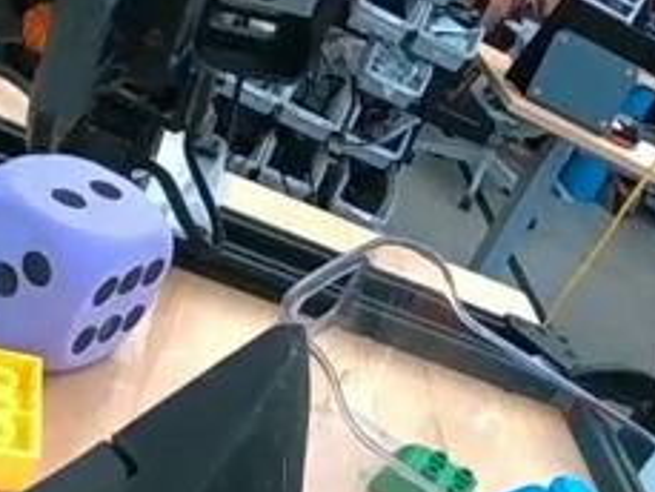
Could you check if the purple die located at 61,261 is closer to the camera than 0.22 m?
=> No.
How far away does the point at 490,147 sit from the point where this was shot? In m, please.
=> 3.98 m.
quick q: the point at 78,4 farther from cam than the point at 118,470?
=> Yes.
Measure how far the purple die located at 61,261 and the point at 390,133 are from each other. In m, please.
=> 1.88 m.
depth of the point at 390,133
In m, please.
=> 2.26 m.
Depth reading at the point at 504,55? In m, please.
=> 2.44 m.
